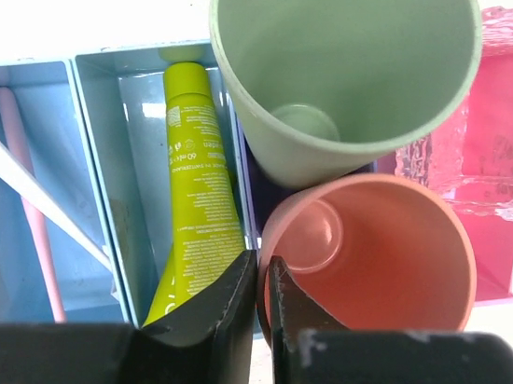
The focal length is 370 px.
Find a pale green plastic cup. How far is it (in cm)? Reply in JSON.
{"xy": [317, 99], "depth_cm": 22.2}
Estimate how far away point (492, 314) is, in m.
0.338
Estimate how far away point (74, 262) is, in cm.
26.2
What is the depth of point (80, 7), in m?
0.228
